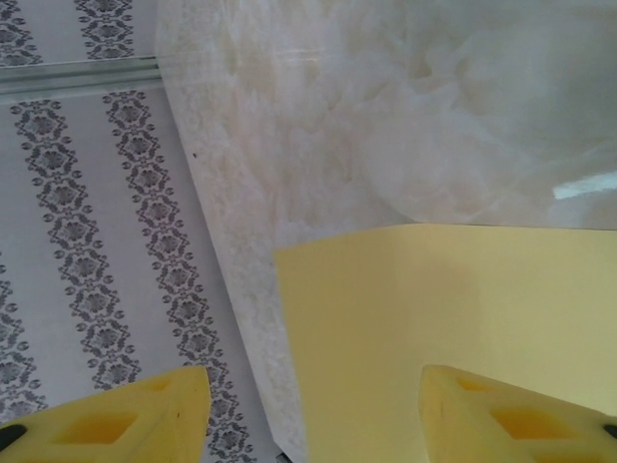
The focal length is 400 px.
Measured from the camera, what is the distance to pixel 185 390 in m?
0.08

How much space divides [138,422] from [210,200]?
0.55 m

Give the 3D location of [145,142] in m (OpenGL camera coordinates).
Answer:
(-0.278, 0.152, -0.675)

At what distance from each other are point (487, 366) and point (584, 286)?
66mm

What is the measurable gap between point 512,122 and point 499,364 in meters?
0.10

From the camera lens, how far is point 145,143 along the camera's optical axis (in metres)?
0.68

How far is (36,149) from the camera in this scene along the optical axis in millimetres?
613

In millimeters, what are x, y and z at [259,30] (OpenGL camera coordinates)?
(-36, 150, -295)

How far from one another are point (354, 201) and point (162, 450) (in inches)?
7.56

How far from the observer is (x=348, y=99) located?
220mm

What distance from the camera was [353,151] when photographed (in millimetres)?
229

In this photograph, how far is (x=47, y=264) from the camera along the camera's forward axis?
0.60 m

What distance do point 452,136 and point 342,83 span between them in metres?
0.08

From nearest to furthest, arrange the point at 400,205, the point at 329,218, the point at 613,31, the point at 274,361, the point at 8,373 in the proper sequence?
1. the point at 613,31
2. the point at 400,205
3. the point at 329,218
4. the point at 274,361
5. the point at 8,373

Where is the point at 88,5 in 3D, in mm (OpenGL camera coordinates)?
(-292, 300, -523)

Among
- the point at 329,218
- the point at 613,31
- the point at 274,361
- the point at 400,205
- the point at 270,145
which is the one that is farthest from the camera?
the point at 274,361

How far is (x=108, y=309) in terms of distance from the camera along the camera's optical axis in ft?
2.05

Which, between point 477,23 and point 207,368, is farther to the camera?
point 207,368

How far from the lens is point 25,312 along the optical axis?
0.58 metres

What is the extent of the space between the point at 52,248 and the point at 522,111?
66.6cm

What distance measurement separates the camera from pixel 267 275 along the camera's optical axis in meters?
0.44

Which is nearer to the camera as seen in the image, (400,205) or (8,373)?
(400,205)
